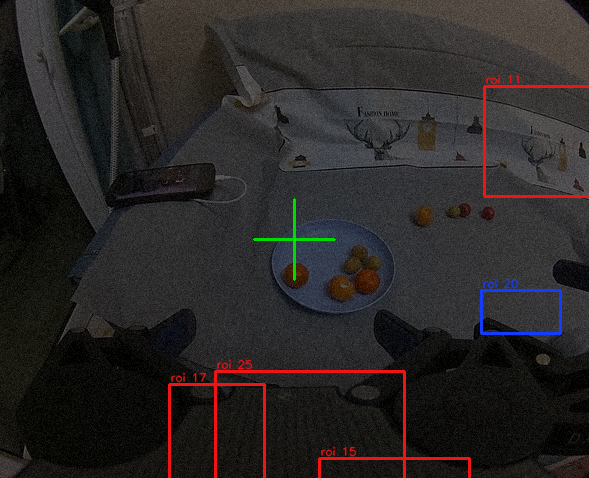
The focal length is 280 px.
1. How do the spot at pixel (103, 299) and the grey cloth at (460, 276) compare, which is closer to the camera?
the spot at pixel (103, 299)
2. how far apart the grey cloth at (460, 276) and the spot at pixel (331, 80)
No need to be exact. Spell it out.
twenty-three inches
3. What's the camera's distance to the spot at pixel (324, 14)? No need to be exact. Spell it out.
twenty-one inches
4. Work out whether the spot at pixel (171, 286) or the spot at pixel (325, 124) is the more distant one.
the spot at pixel (325, 124)
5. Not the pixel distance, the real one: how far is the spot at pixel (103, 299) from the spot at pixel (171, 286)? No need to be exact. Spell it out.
three inches
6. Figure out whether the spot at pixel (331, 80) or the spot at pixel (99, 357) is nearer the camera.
the spot at pixel (99, 357)
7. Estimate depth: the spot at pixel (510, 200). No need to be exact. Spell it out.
twenty-one inches
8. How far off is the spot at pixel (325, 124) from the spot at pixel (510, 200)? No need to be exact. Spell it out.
twenty-two inches
